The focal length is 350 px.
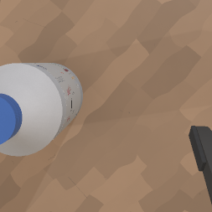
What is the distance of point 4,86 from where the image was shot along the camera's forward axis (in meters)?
0.227

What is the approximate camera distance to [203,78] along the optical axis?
0.345m

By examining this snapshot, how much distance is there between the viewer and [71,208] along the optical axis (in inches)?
14.59

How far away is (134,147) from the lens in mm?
358

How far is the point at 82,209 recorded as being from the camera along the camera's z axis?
1.214 feet

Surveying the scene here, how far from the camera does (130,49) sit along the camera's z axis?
0.346 m

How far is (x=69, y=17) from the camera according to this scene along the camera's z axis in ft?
1.136
